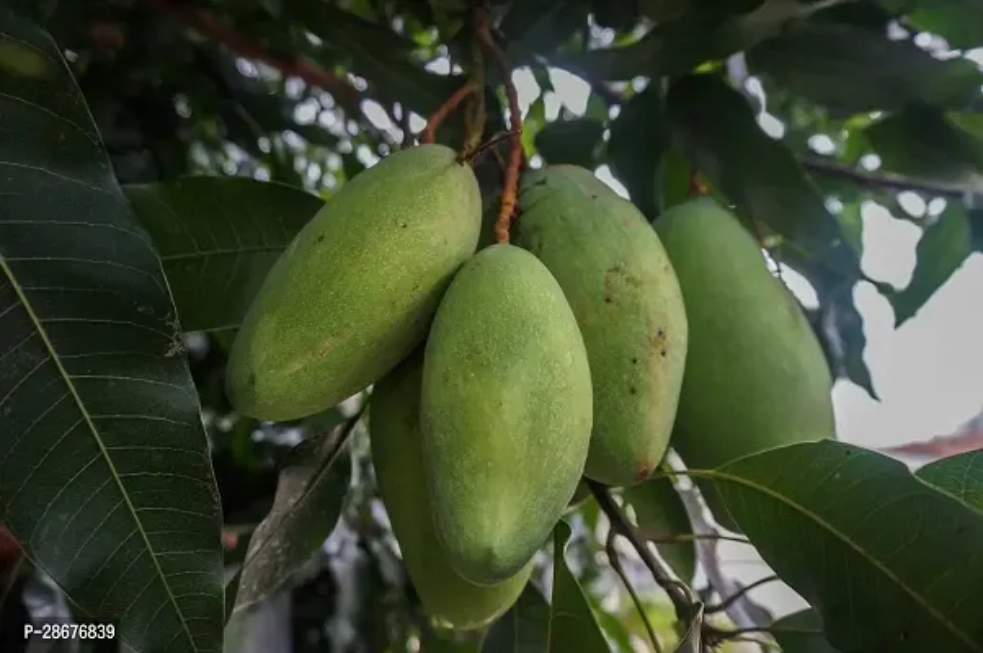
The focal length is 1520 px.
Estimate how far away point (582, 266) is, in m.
0.58
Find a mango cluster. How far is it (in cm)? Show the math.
Position in the image: (521, 356)
Edge pixels: (232, 351), (825, 366)
Span in pixels = sqrt((825 - 232)^2 + (366 - 351)^2) = 593 px
True span: about 21.9 cm
Distance from the camera = focal length * true span / span in pixels = 1520 * 21.9 / 593 = 56.1 cm
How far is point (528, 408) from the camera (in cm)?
51.3
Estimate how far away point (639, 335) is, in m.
0.57
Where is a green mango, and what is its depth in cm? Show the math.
Position in the image: (502, 412)
Edge pixels: (495, 581), (511, 245)
Span in pixels = sqrt((511 - 495)^2 + (581 - 245)^2) = 336 px
True span: about 11.5 cm
Distance from the camera = focal length * true span / span in pixels = 1520 * 11.5 / 336 = 52.0 cm
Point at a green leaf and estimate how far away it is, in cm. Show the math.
Position in the image: (755, 170)
Edge pixels: (675, 84), (851, 273)
Span in pixels = sqrt((851 - 675)^2 + (273 - 84)^2) = 258 px
True span: about 11.9 cm
Distance from the camera = focal length * true span / span in pixels = 1520 * 11.9 / 258 = 70.1 cm
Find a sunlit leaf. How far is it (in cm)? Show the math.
Position in the image: (219, 240)
Edge pixels: (165, 271), (309, 193)
Span in pixels = sqrt((309 - 165)^2 + (271 - 193)^2) = 164 px
True span: about 7.1 cm
Distance from the camera = focal length * true span / span in pixels = 1520 * 7.1 / 164 = 65.8 cm
